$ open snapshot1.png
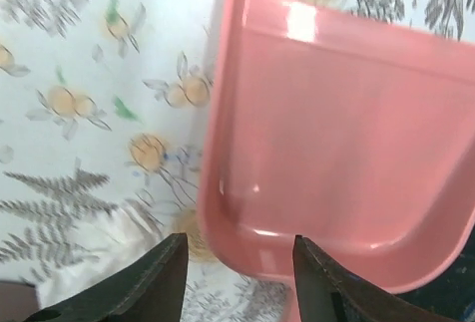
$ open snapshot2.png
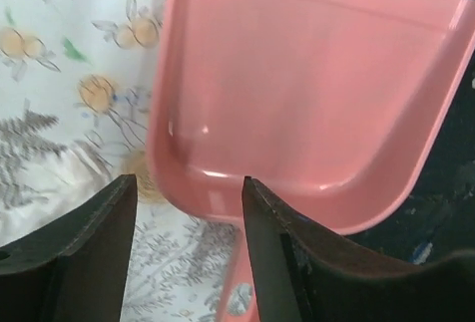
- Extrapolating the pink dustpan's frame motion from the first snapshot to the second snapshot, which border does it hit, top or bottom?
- Top.
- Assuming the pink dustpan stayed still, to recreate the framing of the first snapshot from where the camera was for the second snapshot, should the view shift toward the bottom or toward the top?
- Toward the top.
